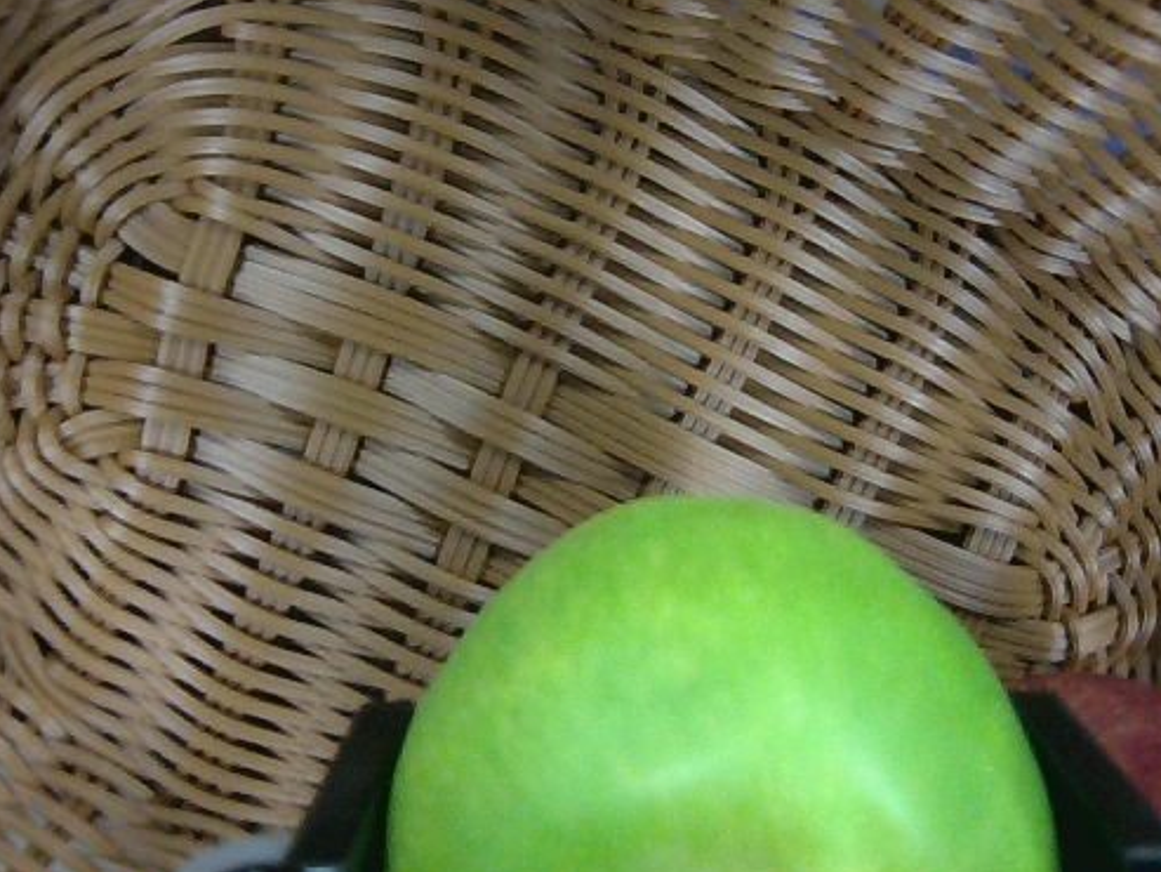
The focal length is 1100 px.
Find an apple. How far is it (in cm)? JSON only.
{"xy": [714, 705], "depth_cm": 11.6}
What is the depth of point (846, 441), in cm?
22.2
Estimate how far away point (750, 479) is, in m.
0.22
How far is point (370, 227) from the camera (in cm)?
20.5
